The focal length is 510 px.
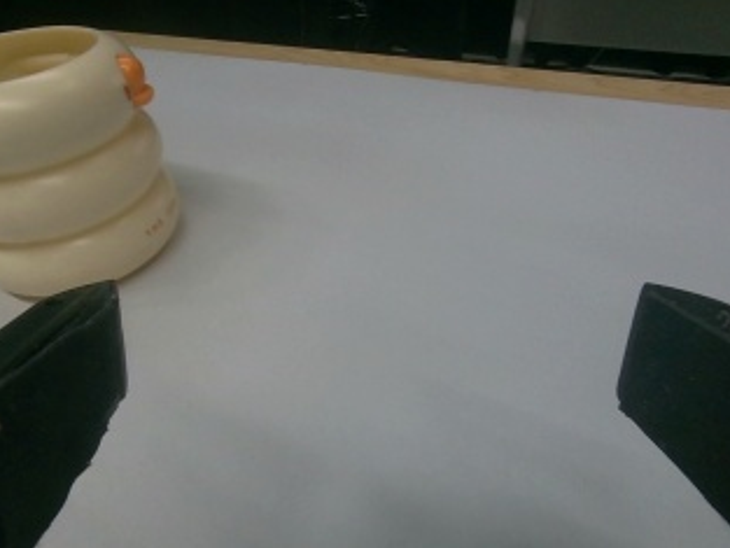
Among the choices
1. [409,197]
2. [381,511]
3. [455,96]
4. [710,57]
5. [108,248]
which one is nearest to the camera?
[381,511]

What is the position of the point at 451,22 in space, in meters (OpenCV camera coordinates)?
(0.293, -0.864, 1.762)

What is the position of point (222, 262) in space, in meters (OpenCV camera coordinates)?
(-0.070, -0.006, 0.246)

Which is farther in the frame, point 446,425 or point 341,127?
point 341,127

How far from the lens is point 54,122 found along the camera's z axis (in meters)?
0.180

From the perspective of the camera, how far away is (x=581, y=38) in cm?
159.5

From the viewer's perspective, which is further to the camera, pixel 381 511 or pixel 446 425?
pixel 446 425

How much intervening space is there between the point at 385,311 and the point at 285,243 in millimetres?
69

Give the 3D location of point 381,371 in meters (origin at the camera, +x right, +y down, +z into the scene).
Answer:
(0.006, 0.037, 0.195)

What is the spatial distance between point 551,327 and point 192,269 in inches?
6.45

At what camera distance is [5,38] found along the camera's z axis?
222 mm

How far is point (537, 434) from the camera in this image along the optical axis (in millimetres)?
175

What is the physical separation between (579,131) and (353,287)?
20.1 cm

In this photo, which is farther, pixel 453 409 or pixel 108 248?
pixel 108 248

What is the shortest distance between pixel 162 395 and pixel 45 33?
18.0 cm

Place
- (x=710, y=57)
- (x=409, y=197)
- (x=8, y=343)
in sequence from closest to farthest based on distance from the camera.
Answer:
(x=8, y=343) < (x=409, y=197) < (x=710, y=57)

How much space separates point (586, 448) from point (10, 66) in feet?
0.959

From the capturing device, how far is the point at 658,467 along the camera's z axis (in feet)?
0.546

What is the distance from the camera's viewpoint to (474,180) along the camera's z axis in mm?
295

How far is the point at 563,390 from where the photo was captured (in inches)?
7.42

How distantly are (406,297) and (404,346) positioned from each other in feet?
0.091

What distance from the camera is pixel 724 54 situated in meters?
1.464

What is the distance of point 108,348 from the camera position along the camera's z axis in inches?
3.00
